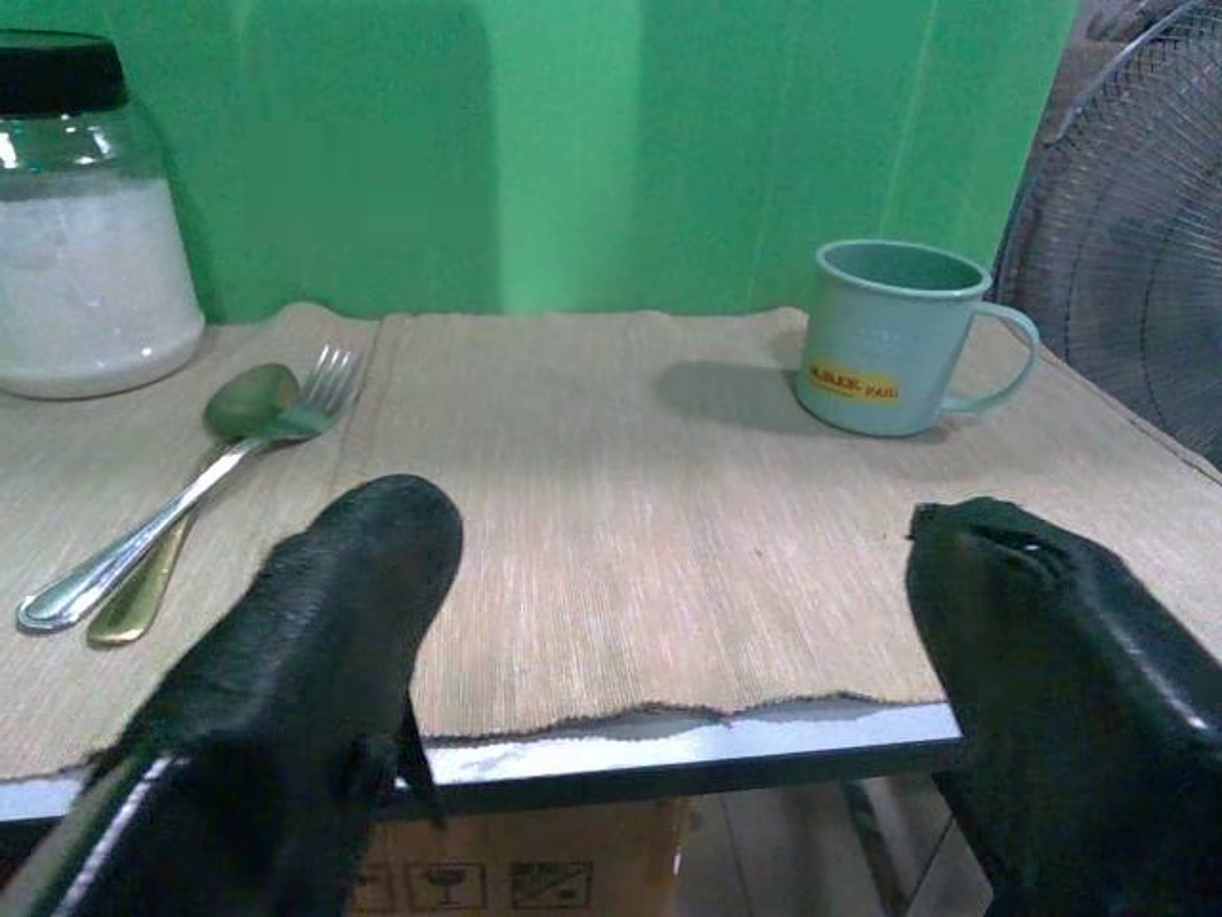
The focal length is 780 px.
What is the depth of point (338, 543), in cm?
7.8
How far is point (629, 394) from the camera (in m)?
0.427
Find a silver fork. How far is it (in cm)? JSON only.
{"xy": [62, 602], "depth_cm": 27.4}
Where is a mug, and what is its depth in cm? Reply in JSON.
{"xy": [898, 304], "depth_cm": 35.6}
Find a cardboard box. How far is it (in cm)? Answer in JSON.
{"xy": [596, 860], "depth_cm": 49.2}
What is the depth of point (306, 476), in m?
0.350
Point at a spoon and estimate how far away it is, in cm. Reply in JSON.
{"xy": [243, 405], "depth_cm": 37.8}
